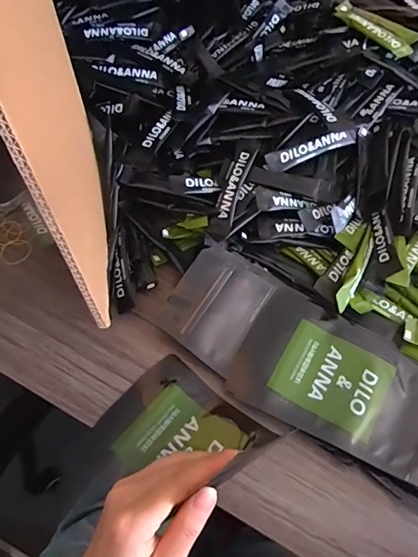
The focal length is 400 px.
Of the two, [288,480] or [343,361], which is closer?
[288,480]

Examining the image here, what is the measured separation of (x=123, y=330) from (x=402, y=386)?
0.270 metres

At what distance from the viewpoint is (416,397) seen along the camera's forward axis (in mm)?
350

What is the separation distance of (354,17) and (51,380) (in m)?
0.554

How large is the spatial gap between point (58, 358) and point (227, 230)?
214 millimetres

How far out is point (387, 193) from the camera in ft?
1.404

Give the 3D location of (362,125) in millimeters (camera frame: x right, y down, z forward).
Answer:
(181, -181, 472)

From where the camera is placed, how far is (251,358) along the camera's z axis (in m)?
0.381

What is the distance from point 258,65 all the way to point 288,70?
4.0cm

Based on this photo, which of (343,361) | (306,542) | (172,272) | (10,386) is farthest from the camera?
(10,386)

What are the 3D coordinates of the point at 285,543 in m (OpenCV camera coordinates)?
(0.061, 0.210, 0.310)

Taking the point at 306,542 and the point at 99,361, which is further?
the point at 99,361

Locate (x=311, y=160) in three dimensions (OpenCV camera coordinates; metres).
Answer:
(0.119, -0.136, 0.460)

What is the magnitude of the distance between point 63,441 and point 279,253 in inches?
31.87

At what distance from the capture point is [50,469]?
962 millimetres

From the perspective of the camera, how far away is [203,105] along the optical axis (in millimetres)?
459

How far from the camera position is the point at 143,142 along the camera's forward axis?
425 mm

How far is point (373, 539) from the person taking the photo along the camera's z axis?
1.009 ft

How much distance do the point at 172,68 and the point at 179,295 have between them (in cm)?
31.1

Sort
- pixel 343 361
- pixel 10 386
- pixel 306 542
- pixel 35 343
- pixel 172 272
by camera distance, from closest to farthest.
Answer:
pixel 306 542 → pixel 343 361 → pixel 35 343 → pixel 172 272 → pixel 10 386

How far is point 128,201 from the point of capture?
0.450m

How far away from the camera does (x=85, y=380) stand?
377 mm

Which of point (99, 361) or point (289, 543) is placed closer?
point (289, 543)
